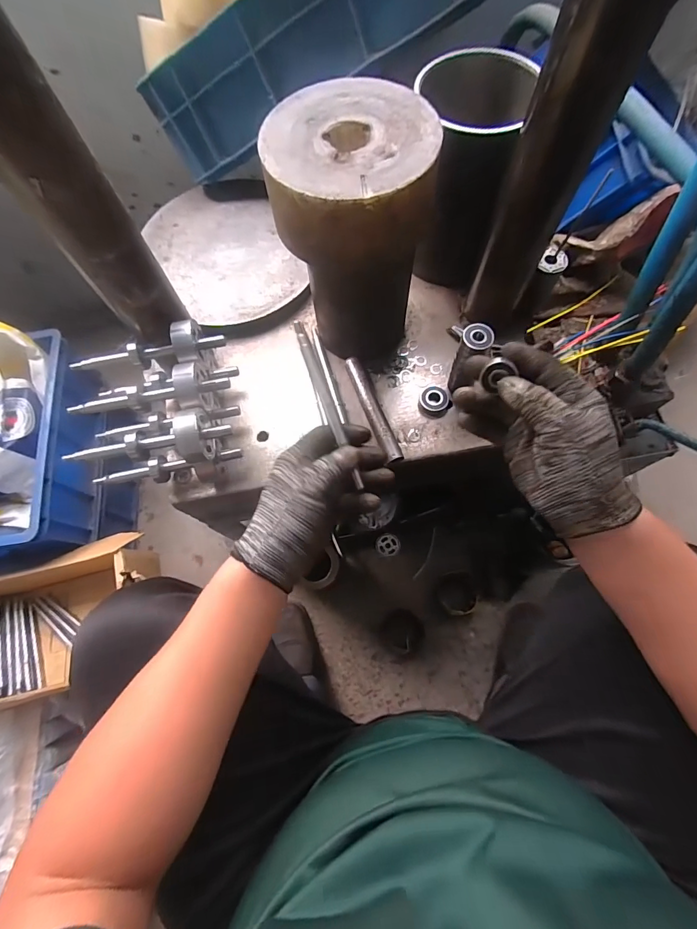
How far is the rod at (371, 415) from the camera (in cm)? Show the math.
Endpoints: (349, 358), (396, 462)
True size ~ 13.5 cm
Apparent size = sqrt((396 - 349)**2 + (462 - 358)**2) = 114 px
Focal length ~ 390 px
Depth = focal length * true size / apparent size = 390 * 13.5 / 114 = 46.2 cm
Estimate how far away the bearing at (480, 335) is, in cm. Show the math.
Endpoints: (461, 337), (494, 337)
True size ~ 3.4 cm
Apparent size = 494 - 461 = 33 px
Depth = focal length * true size / apparent size = 390 * 3.4 / 33 = 40.2 cm
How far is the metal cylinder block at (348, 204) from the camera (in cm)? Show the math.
Endpoints: (388, 80), (334, 355)
True size ~ 29.5 cm
Apparent size = sqrt((388 - 334)**2 + (355 - 80)**2) = 280 px
Depth = focal length * true size / apparent size = 390 * 29.5 / 280 = 41.1 cm
